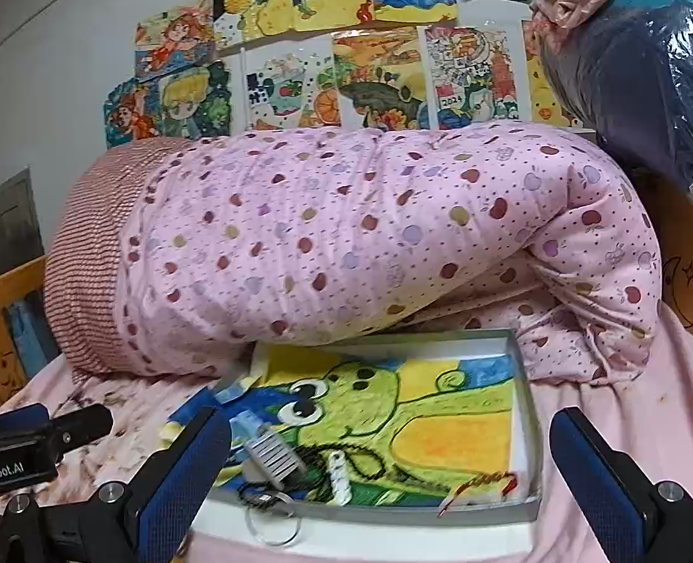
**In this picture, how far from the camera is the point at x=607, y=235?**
about 12in

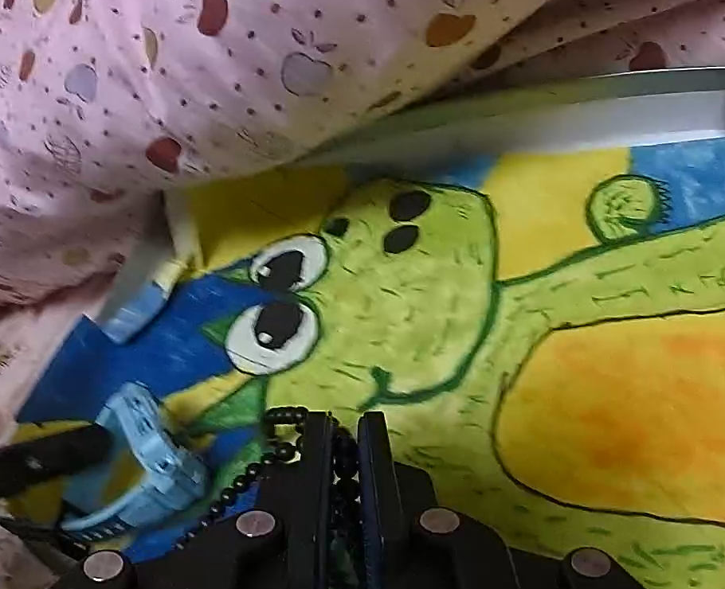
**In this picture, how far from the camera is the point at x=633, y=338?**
about 6in

